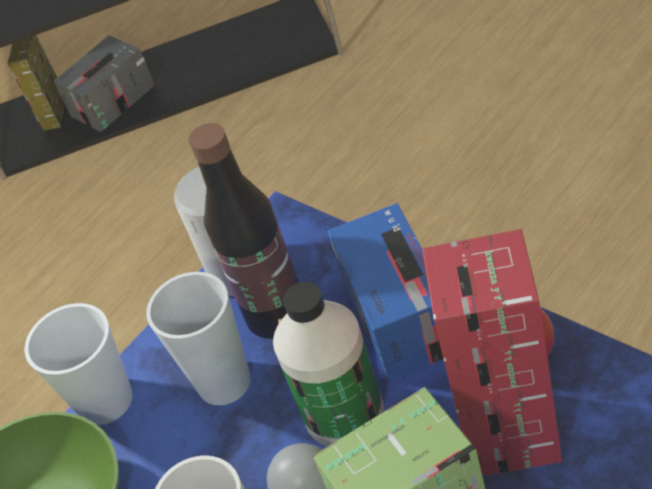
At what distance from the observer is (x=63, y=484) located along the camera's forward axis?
1.07m

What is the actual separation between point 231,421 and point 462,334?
0.30 metres

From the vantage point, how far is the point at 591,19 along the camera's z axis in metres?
2.25

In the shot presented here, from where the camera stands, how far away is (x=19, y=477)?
3.542 ft

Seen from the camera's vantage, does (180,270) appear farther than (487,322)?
Yes

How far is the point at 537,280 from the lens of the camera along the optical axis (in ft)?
6.17

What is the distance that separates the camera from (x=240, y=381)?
3.556 ft

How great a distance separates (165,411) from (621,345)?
15.90 inches

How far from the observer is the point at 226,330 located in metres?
1.03

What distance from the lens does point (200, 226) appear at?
3.616ft

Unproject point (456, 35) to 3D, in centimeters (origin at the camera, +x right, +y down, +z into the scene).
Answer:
(24.4, -39.0, 230.2)

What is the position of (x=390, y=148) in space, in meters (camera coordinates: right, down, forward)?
(0.112, -0.166, 2.140)

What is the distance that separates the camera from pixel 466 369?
2.906 ft

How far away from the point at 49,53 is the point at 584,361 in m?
1.77

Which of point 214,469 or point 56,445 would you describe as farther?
point 56,445

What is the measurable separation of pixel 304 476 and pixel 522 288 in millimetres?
247

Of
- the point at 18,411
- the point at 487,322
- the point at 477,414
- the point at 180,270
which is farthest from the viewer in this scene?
the point at 180,270
